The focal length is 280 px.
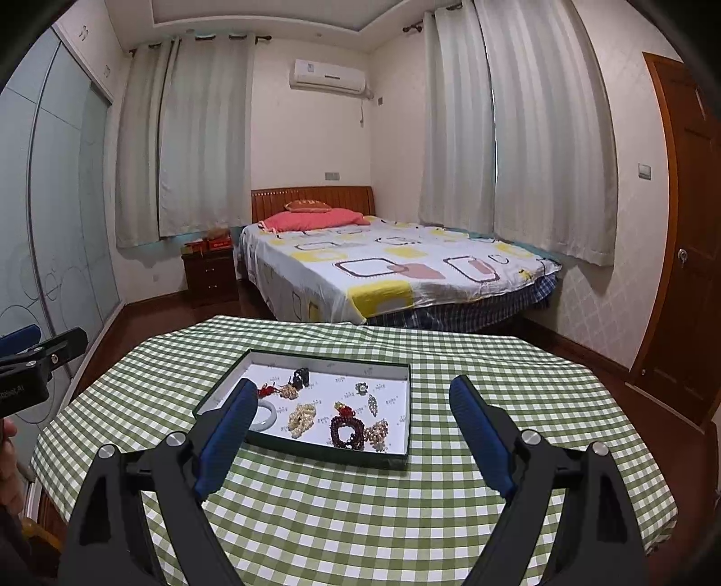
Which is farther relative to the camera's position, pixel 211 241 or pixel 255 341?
pixel 211 241

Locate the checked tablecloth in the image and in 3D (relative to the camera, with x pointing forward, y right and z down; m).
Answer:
[360,518], at (0.253, 0.011, 0.242)

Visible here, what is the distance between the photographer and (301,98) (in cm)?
224.1

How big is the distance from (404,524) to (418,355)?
36.2 centimetres

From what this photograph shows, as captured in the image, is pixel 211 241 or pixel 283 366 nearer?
pixel 283 366

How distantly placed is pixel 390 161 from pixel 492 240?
1518 millimetres

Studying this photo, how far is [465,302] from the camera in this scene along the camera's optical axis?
971 millimetres

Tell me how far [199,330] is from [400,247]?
3.342 ft

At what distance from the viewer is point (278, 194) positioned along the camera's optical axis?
2.474 meters

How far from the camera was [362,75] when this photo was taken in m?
2.286

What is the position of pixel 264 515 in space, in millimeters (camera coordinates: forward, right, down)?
(249, -103, 245)

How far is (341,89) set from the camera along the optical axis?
230.7 cm

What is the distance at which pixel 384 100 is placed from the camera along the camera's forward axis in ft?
7.782

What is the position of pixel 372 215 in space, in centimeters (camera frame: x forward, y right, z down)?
(300.7, 24.1, -105.9)

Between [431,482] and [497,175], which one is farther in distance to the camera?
[497,175]

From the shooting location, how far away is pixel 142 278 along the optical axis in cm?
208.9

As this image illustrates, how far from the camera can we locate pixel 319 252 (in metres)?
1.243

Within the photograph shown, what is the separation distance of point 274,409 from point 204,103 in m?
2.703

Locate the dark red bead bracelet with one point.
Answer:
[347,432]

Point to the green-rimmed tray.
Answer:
(397,459)
